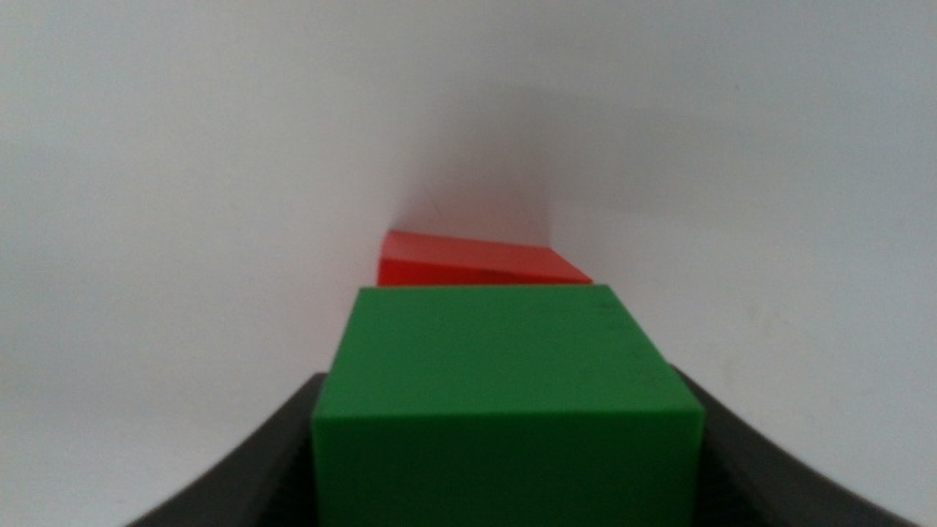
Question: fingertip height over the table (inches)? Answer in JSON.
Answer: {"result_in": 2.9}

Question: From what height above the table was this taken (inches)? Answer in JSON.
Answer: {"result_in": 7.3}

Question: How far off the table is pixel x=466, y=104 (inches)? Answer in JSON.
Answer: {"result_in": 0.0}

